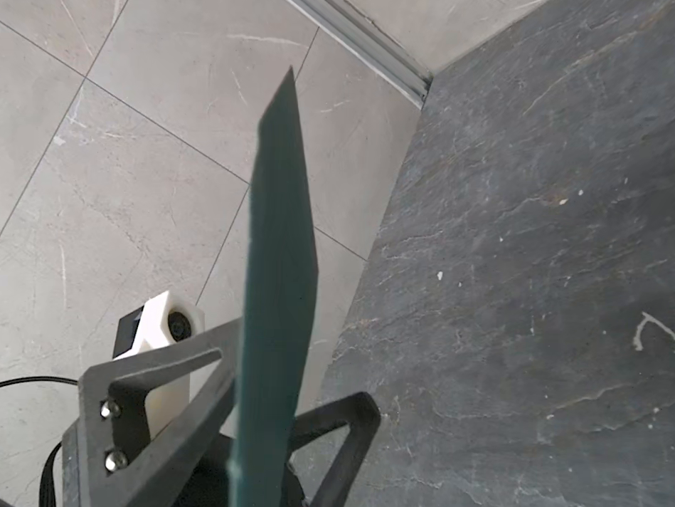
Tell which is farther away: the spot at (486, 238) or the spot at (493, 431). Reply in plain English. Comparing the spot at (493, 431) and the spot at (486, 238), the more distant object is the spot at (486, 238).
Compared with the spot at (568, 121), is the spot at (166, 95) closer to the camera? No.
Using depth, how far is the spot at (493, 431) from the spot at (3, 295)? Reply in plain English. Straight-line distance, the spot at (493, 431) to the spot at (3, 295): 20.7 inches.
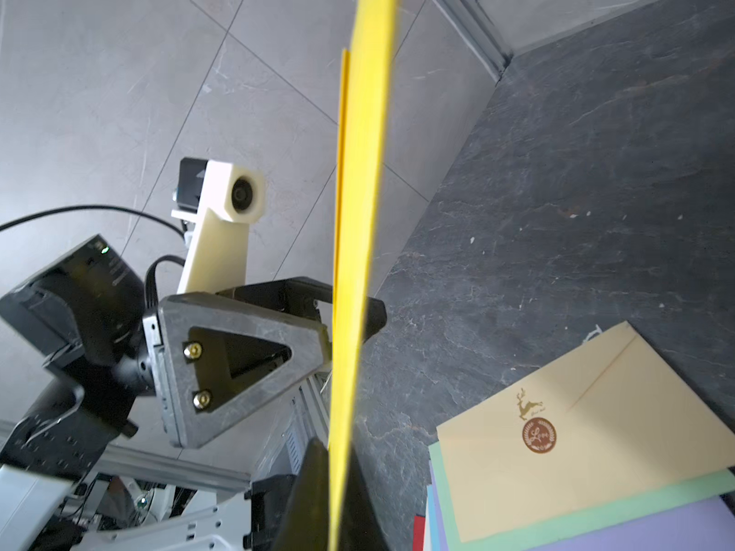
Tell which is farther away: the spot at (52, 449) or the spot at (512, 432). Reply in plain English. Comparing the spot at (512, 432) and the spot at (52, 449), the more distant object is the spot at (512, 432).
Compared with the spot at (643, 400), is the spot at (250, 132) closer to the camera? No.
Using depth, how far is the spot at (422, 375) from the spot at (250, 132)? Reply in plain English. Straight-line distance, the spot at (422, 375) to the spot at (250, 132): 18.3 inches.
